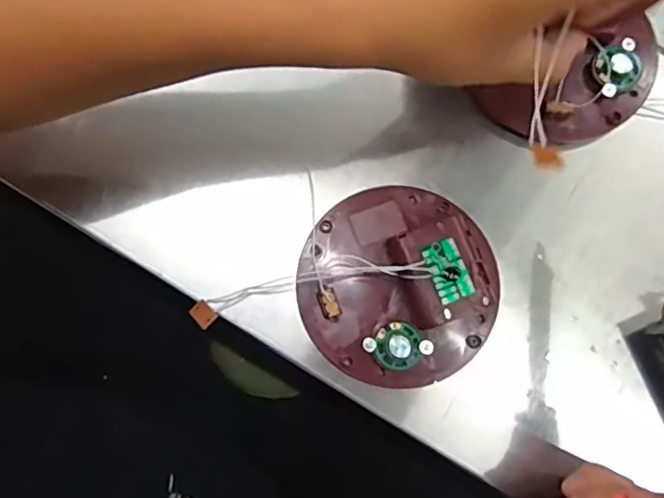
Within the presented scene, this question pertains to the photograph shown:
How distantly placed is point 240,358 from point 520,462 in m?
0.306

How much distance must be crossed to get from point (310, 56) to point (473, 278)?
17.2cm

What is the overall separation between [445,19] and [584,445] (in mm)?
357

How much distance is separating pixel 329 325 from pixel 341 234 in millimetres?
57

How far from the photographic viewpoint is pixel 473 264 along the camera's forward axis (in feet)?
1.174

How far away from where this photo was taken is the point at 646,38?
0.395 meters

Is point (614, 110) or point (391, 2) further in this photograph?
point (614, 110)

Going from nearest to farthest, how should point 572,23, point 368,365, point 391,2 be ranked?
point 391,2 → point 572,23 → point 368,365

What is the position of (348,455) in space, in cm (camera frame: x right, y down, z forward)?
(1.3, 20.5, 59.8)

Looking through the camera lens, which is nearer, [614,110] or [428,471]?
[614,110]

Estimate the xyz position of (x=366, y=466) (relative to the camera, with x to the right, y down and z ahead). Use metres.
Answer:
(0.030, 0.213, 0.591)

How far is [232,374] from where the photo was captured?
0.613 m

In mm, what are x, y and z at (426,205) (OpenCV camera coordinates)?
(57, -28, 377)

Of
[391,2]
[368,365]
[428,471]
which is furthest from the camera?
[428,471]

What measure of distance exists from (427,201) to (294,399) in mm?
320

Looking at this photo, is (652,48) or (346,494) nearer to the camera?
(652,48)

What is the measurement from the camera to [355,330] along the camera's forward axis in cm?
36.6

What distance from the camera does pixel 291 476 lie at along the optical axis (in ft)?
1.935

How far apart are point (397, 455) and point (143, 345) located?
274 millimetres

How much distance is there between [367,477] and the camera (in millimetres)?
587

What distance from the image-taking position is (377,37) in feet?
0.799

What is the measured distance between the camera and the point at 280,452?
59.8 centimetres

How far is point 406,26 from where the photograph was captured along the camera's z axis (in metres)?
0.240
